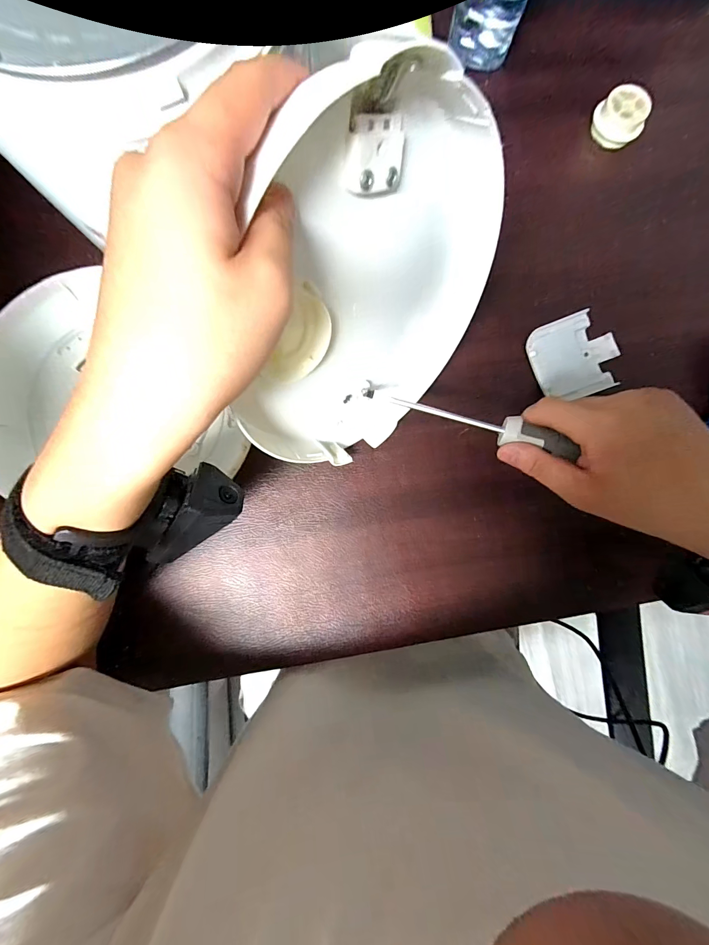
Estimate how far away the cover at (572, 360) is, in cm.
32.8
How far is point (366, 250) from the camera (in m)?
0.205
